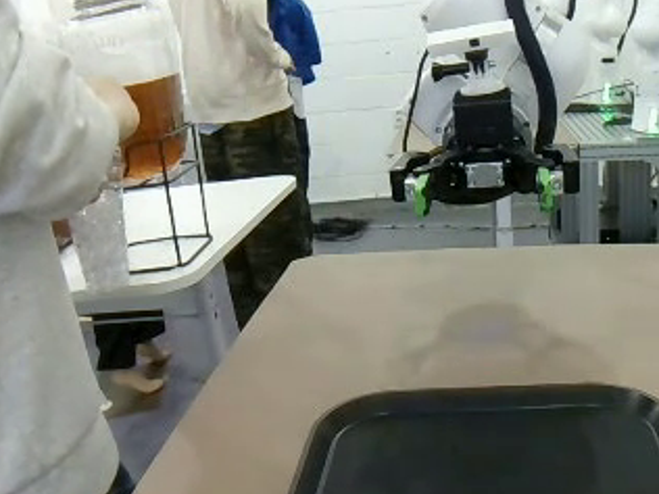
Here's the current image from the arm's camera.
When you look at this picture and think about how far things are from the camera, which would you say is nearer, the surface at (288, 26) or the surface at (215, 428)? the surface at (215, 428)
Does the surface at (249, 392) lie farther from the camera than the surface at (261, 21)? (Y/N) N
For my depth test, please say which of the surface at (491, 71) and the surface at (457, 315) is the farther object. the surface at (457, 315)
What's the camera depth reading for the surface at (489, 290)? approx. 79.6 centimeters
